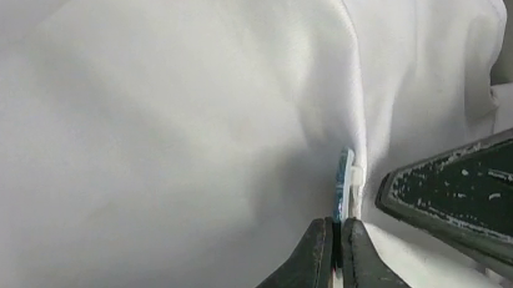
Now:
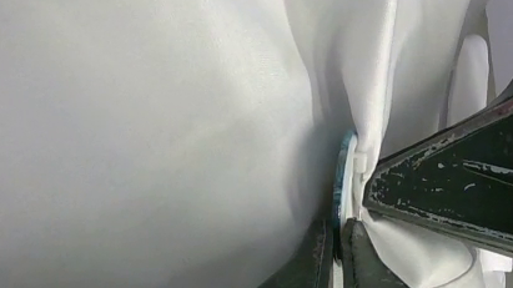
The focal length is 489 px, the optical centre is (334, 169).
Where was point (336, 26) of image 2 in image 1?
[306, 99]
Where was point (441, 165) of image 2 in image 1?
moved
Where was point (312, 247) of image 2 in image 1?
on the gripper
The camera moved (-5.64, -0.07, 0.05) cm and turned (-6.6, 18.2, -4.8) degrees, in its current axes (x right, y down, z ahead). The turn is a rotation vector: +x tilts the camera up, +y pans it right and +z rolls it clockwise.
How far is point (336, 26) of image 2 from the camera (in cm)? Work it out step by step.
Match in image 1: (306, 99)
Lens distortion: small
Corrected for the turn = (306, 99) rotated by (6.6, -18.2, 4.8) degrees = (148, 23)
Shift in x = 148 − 336 = -188 px
Pixels from centre = 148 − 334 = -186 px
Depth = (focal length × move right − pixels from centre × move ahead) / shift = (489 × (-5.64) − (-186) × 0.05) / (-188) = (-2757.96 − (-9.3)) / (-188) = -2748.66 / (-188) = 14.6 cm
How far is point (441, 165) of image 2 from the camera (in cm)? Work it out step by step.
Match in image 1: it moved, so can't triangulate
Estimated depth ≈ 16.0 cm
